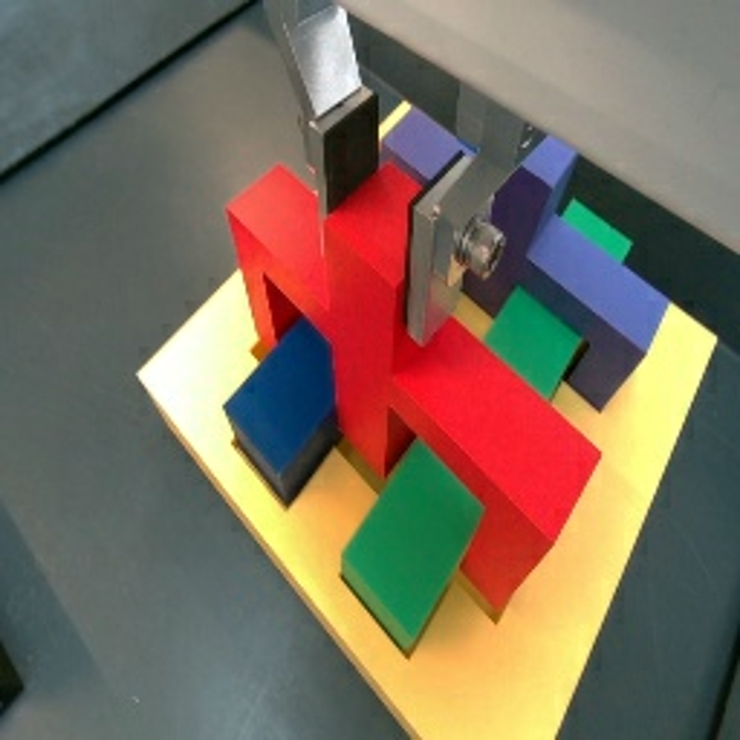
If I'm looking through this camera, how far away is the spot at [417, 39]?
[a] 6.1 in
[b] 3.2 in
[b]

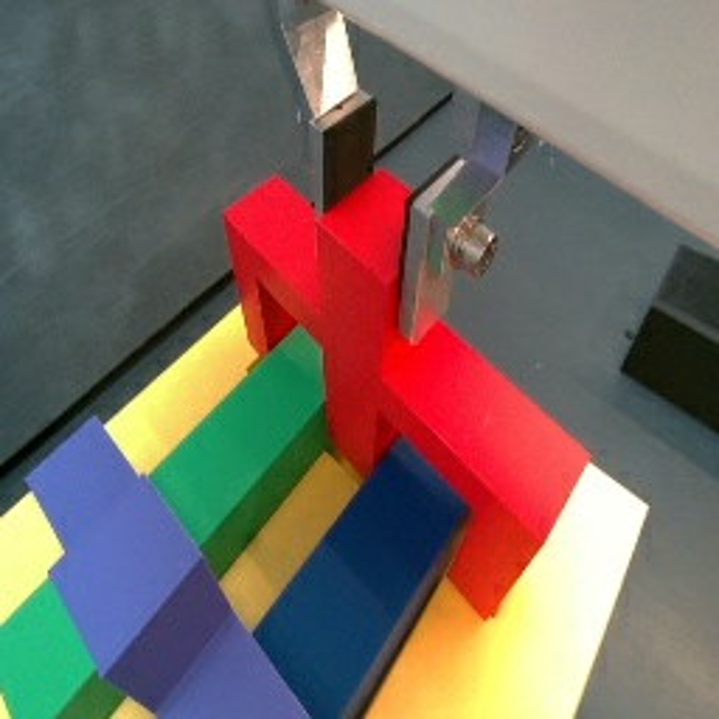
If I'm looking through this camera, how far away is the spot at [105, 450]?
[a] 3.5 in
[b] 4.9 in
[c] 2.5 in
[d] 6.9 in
[d]

